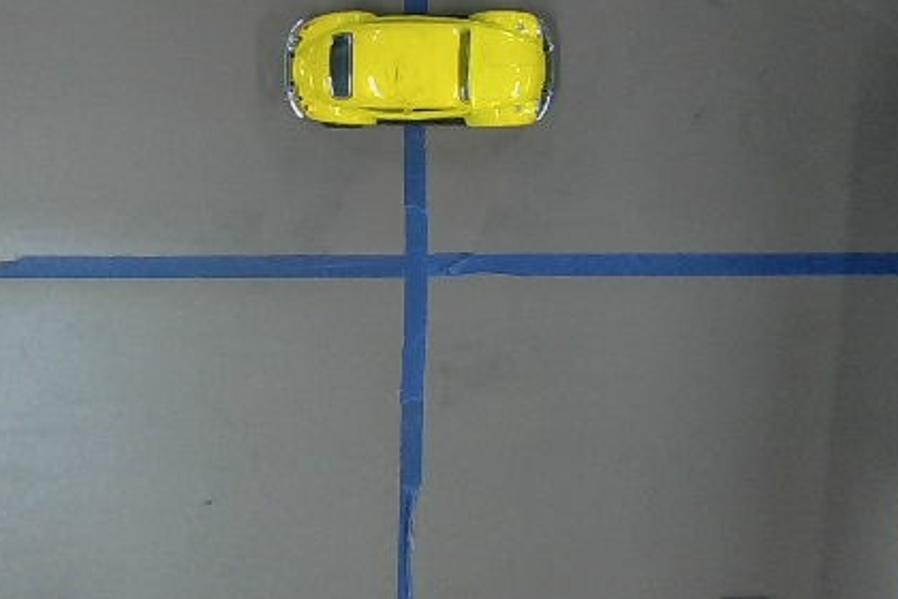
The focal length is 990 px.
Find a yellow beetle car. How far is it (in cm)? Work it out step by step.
Pixel: (358, 65)
Edges: (285, 68), (554, 68)
Size in pixels = 554 - 285 = 269 px
Physical size ~ 11.5 cm
Depth = focal length * physical size / size in pixels = 990 * 11.5 / 269 = 42.3 cm
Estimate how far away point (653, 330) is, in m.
0.452
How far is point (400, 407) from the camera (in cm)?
45.5
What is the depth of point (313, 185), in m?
0.441
